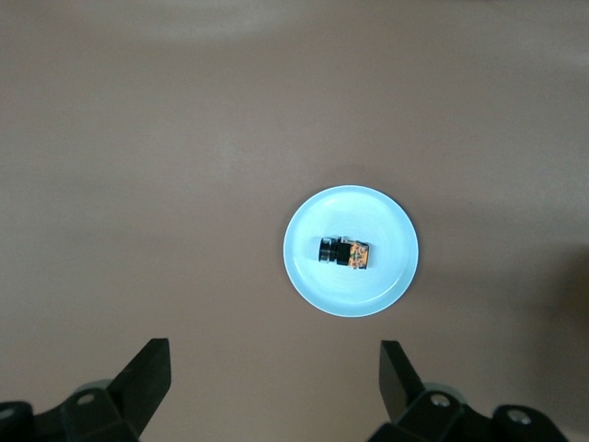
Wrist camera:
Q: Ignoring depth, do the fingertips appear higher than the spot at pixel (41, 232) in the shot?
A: no
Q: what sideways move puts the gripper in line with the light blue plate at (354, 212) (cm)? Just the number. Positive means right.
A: +9
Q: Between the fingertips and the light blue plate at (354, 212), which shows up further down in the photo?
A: the fingertips
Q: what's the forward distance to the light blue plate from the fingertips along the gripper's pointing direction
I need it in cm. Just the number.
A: 34
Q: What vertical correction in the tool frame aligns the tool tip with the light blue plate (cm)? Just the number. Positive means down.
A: -5
